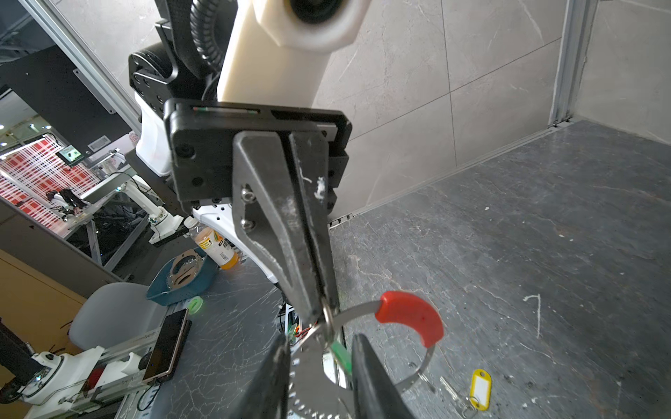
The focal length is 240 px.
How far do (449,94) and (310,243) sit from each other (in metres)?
0.688

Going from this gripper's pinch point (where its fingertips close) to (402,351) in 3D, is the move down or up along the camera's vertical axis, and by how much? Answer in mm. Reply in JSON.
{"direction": "down", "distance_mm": 178}

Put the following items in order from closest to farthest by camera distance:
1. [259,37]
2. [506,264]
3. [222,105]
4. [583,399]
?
1. [259,37]
2. [222,105]
3. [583,399]
4. [506,264]

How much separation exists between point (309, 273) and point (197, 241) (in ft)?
2.374

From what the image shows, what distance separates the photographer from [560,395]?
0.297 m

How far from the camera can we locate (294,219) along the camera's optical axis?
4.01 inches

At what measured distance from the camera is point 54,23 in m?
0.459

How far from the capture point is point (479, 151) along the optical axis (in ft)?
2.338

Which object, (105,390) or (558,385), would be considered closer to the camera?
(558,385)

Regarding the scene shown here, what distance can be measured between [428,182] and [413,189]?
0.046 meters

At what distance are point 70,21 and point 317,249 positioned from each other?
0.736 meters

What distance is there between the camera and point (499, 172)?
586mm

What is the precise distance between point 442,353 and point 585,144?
568 mm

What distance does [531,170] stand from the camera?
1.804ft

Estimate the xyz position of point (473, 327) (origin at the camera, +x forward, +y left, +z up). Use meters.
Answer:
(0.385, -0.252, -0.182)

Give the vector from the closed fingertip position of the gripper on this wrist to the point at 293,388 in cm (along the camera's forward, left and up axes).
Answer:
(0.4, 1.0, -2.0)

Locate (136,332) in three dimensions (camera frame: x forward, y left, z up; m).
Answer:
(0.885, 0.691, -0.435)

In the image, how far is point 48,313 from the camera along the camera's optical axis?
1722 millimetres

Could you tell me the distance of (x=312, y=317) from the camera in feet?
0.308

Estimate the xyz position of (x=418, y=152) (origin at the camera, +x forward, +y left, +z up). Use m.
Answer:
(0.699, -0.291, 0.161)

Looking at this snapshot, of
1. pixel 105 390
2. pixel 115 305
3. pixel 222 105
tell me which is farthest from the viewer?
pixel 115 305

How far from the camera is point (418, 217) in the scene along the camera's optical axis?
596 millimetres

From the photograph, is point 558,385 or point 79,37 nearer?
point 558,385

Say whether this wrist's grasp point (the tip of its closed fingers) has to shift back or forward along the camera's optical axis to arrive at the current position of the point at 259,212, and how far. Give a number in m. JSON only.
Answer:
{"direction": "forward", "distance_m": 0.028}

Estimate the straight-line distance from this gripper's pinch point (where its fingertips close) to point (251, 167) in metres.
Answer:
0.074

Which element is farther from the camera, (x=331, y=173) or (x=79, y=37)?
(x=79, y=37)

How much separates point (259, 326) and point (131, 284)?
30.62 inches
